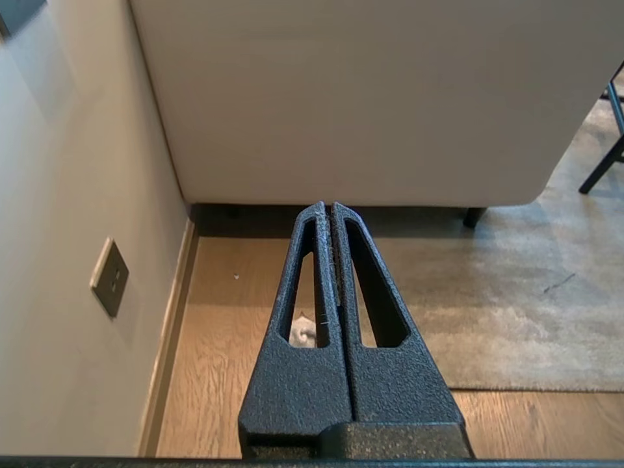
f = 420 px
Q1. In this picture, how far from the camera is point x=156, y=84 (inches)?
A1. About 29.7 inches.

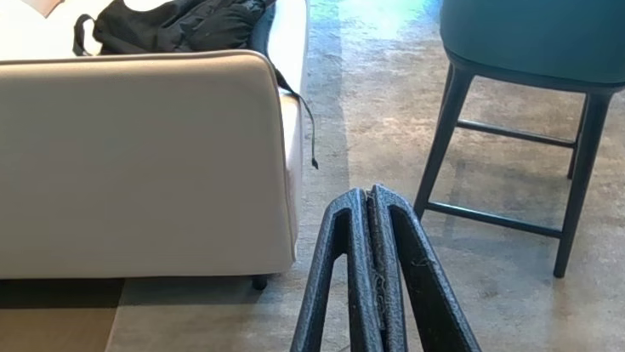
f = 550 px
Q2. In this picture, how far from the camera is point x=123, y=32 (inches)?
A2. About 47.8 inches.

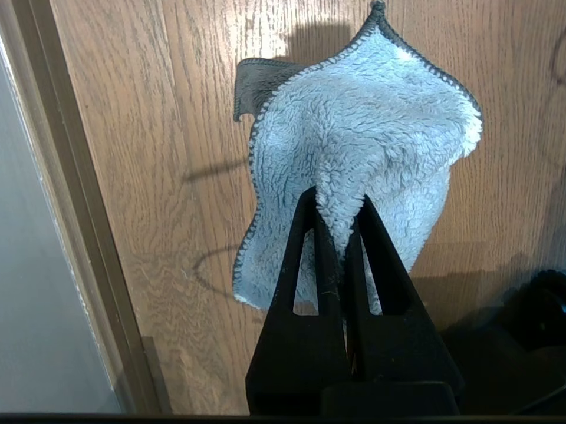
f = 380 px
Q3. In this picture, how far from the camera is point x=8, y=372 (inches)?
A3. About 14.2 inches.

